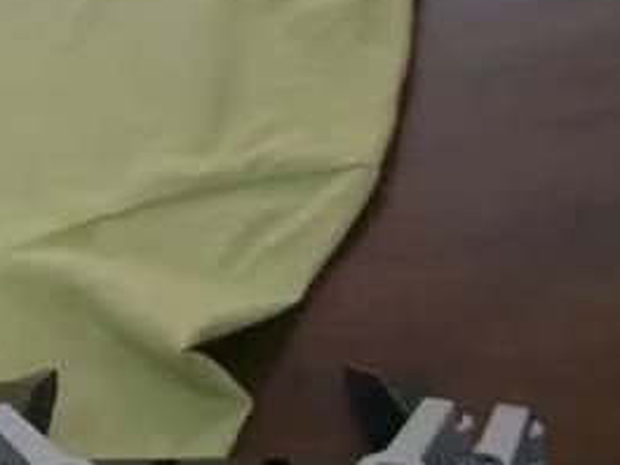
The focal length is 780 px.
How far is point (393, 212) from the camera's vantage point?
0.285 meters

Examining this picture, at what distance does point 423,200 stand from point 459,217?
0.014 m

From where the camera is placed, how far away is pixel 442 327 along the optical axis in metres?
0.252

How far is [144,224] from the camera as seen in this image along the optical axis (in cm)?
30.3

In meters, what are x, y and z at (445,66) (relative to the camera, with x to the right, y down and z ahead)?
(0.053, -0.067, 0.326)

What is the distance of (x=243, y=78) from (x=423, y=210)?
11.2cm

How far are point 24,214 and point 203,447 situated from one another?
0.144m

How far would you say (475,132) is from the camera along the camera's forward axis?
30.0cm

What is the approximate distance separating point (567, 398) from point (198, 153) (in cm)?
16.7

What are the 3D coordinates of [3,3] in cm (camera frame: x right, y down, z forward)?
(-19.0, -14.3, 45.2)

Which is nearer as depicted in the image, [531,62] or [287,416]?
[287,416]

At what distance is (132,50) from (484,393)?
0.245 meters

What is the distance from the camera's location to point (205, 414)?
0.247 m

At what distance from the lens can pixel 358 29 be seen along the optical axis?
35.0 centimetres

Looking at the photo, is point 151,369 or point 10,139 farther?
point 10,139

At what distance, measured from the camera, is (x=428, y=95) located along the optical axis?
319 mm

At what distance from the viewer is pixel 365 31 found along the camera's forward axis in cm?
34.7

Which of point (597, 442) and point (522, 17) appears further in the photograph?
point (522, 17)

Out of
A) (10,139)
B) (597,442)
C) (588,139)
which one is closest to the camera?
(597,442)

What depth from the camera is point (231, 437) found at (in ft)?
0.790

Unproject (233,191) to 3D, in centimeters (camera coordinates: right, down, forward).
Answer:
(-3.1, -1.6, 30.4)

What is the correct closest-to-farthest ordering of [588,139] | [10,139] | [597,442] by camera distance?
1. [597,442]
2. [588,139]
3. [10,139]

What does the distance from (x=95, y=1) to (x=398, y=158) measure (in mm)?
223
